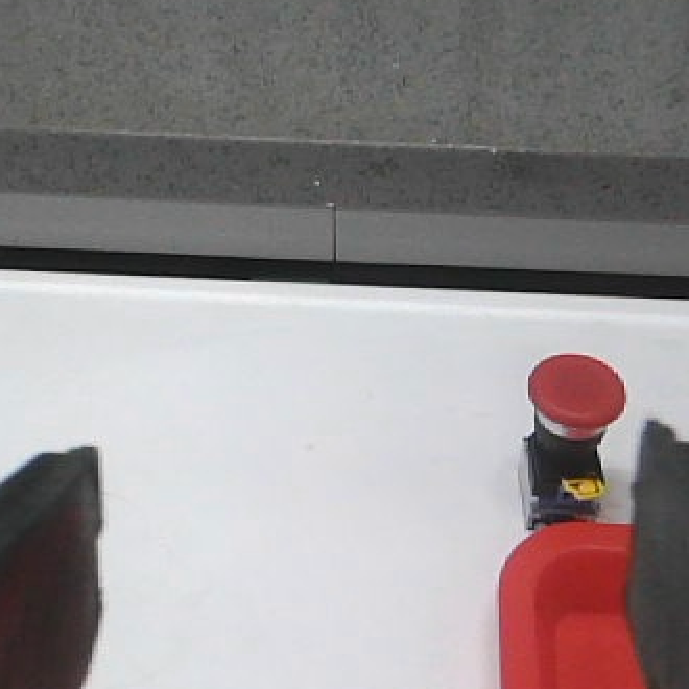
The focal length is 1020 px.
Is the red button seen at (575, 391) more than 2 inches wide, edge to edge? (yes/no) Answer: No.
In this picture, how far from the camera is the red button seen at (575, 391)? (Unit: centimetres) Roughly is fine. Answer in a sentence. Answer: Along the camera's viewing axis, the red button seen at (575, 391) is 41 centimetres out.
